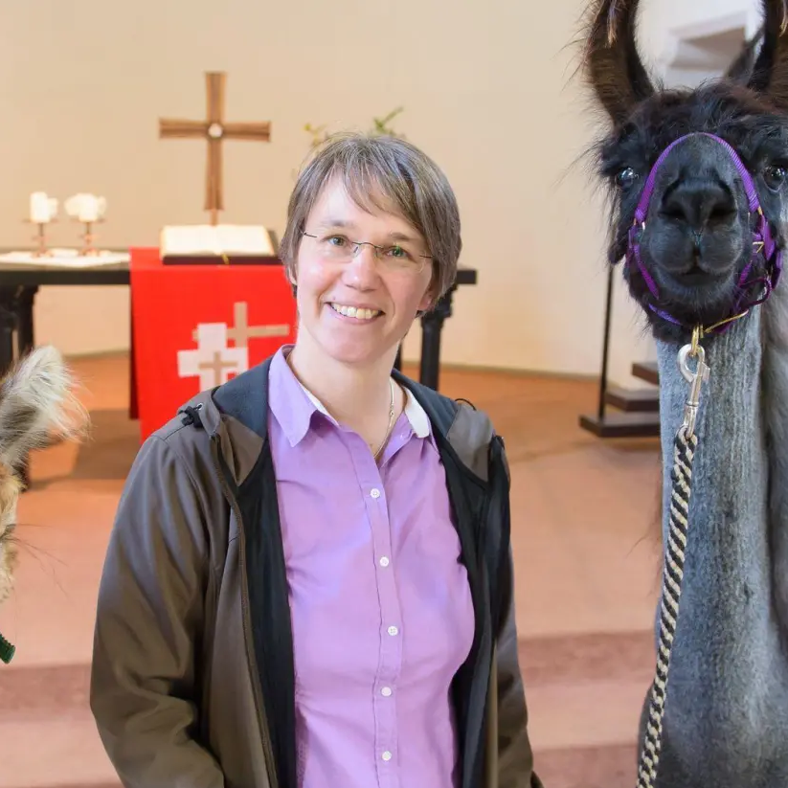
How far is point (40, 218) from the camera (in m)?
5.09
